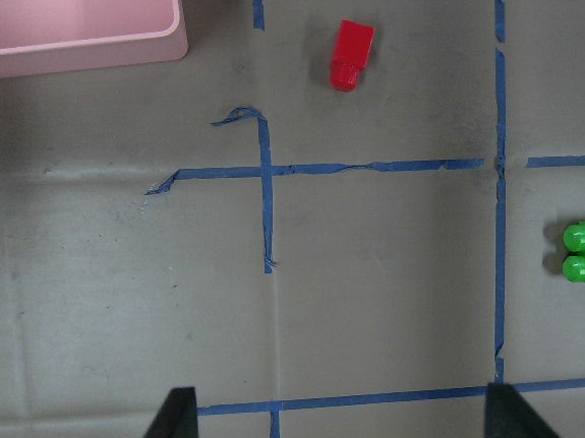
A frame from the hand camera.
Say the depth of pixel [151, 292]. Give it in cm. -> approximately 46.7 cm
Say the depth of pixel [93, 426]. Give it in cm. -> approximately 47.5 cm
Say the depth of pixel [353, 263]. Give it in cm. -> approximately 47.7 cm
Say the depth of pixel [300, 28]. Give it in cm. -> approximately 45.6 cm
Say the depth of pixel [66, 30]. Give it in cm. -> approximately 44.1 cm
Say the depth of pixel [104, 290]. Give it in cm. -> approximately 46.5 cm
